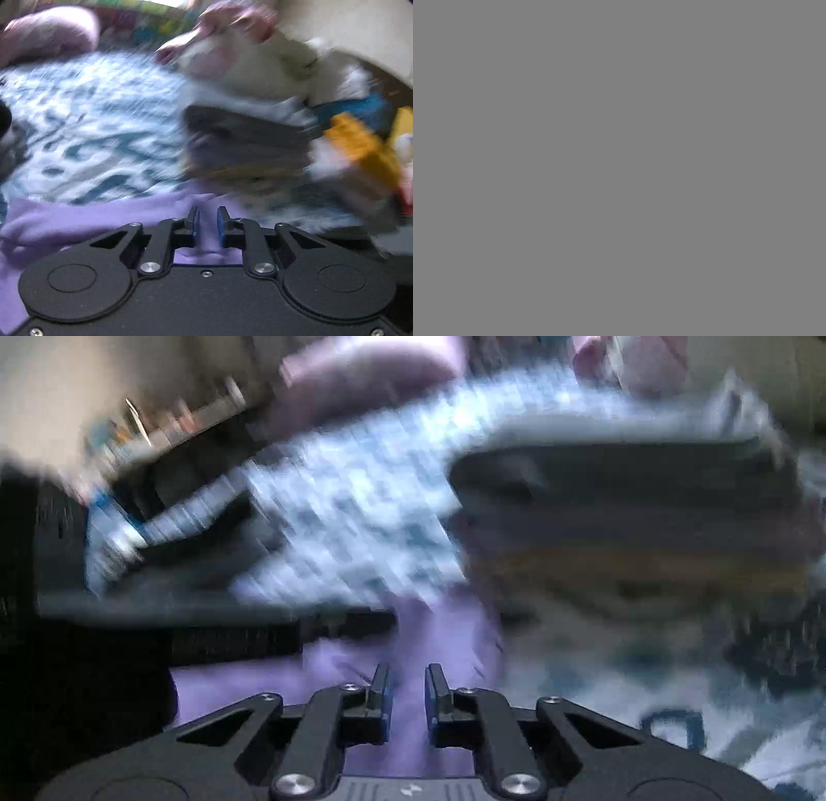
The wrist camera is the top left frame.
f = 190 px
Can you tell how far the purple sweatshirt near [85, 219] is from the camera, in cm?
It's 13.9 cm away.
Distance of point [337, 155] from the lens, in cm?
Somewhere near 35.6 cm.
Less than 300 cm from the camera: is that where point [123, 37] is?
yes
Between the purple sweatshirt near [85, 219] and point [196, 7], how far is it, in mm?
Approximately 1575 mm.
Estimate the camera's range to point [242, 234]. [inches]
It's 3.8 in away.
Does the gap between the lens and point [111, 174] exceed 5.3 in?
yes
